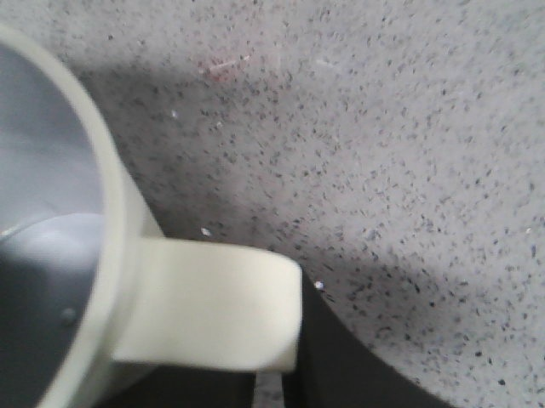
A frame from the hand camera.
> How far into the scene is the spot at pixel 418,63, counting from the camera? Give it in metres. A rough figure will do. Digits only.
0.20
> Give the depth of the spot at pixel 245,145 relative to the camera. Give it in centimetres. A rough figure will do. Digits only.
18
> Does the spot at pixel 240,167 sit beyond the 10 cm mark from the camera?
yes
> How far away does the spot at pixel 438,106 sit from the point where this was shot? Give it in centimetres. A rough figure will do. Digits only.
19
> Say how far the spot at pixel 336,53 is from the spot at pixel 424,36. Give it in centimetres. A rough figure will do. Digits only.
4
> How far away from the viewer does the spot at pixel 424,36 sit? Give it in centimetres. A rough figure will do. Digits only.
20
